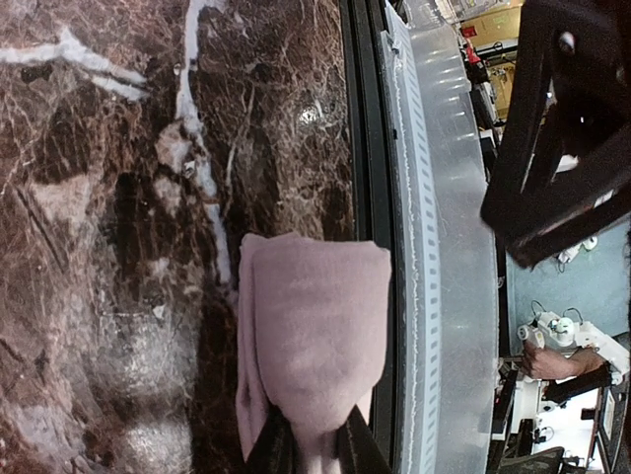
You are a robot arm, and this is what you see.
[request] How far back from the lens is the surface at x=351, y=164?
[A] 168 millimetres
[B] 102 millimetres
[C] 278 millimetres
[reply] [A] 168 millimetres
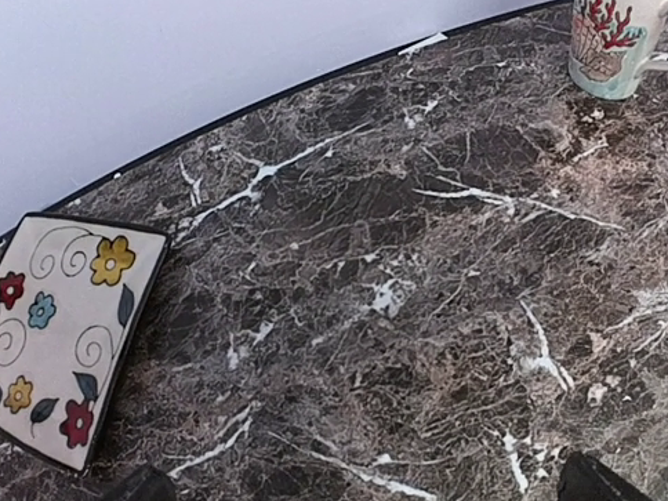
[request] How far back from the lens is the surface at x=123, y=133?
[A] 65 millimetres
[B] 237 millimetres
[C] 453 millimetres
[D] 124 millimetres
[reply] [C] 453 millimetres
